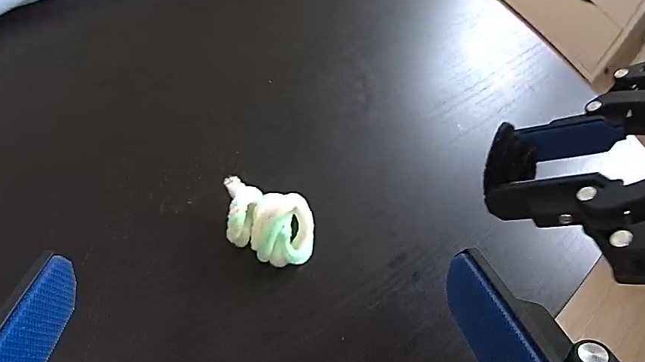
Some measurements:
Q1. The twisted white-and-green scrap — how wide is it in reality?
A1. 1.7 inches

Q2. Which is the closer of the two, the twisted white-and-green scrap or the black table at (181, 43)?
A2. the twisted white-and-green scrap

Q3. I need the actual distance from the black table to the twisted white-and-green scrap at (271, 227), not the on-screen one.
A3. 6.1 inches

